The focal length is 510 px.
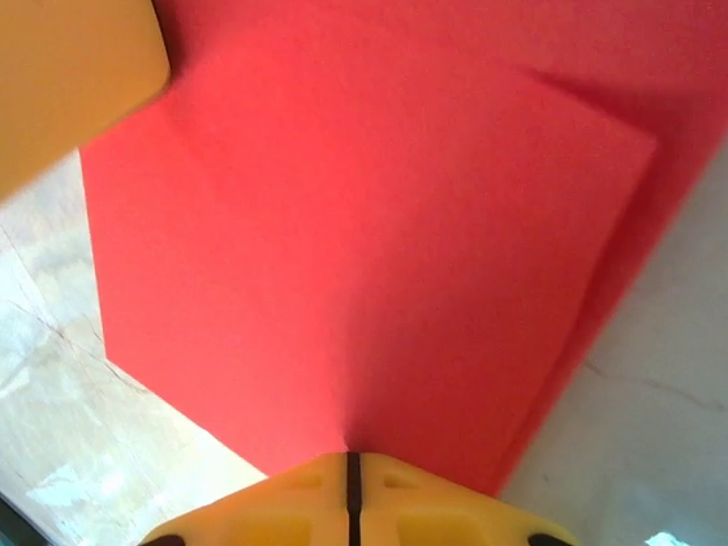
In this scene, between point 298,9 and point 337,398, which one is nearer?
point 298,9

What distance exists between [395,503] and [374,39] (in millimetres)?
59

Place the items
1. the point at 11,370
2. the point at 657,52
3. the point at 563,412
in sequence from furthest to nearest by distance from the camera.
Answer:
the point at 11,370 → the point at 563,412 → the point at 657,52

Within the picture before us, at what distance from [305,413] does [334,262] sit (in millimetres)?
33

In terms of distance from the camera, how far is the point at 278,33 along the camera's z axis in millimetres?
64

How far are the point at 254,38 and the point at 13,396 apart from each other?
0.588 ft

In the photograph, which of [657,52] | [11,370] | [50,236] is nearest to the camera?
[657,52]

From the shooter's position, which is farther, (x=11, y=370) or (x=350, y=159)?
(x=11, y=370)

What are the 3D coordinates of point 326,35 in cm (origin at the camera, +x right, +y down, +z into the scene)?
(-0.4, -2.8, 6.1)

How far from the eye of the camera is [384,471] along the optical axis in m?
0.080

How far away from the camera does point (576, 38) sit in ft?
0.160

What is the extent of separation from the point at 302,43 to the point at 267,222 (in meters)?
0.026

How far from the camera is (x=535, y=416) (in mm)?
69

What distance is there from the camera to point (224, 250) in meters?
0.086

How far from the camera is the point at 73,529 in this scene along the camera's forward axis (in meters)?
0.215

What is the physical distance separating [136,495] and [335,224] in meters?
0.136

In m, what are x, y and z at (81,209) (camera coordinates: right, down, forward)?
(-0.060, -0.013, 0.106)

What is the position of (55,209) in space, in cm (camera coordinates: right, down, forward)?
(-6.8, -1.4, 11.1)

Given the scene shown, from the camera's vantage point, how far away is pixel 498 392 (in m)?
0.069

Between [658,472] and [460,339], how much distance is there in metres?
0.029

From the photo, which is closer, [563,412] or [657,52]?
[657,52]

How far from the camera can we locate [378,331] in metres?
0.075

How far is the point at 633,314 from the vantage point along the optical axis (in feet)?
0.188
